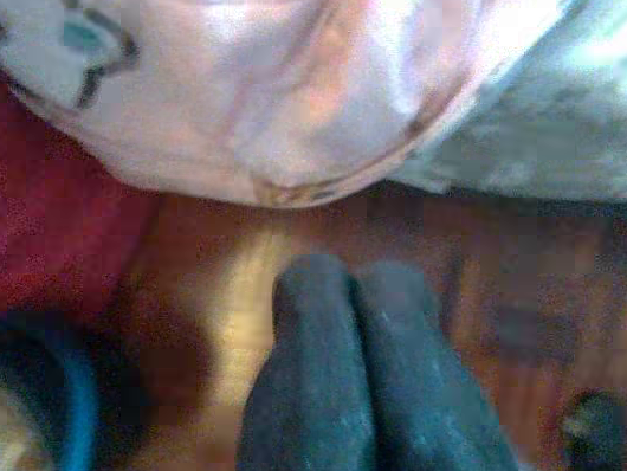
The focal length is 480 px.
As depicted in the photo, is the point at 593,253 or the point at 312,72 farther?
the point at 593,253

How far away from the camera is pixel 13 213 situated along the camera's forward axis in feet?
1.307

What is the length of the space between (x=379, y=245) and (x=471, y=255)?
0.130 metres

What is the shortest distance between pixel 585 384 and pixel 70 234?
2.165ft

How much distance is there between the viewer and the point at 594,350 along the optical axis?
0.640 metres

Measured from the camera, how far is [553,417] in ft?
2.053

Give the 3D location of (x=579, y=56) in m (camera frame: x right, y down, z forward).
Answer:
(0.142, -0.096, 0.255)

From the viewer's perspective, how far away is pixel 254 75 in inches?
11.19

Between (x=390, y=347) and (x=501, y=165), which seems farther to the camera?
(x=501, y=165)

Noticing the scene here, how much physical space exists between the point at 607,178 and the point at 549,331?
0.340m

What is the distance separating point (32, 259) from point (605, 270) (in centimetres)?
69.6

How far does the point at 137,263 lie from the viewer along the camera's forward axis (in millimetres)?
680

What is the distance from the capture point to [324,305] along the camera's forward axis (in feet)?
0.243

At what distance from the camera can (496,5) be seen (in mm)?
230

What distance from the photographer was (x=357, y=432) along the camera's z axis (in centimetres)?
5.6

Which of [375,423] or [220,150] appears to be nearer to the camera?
[375,423]

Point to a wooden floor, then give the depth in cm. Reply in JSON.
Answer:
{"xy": [487, 327], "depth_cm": 64.9}

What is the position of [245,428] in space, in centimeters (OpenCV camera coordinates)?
(-0.9, 2.6, 6.3)
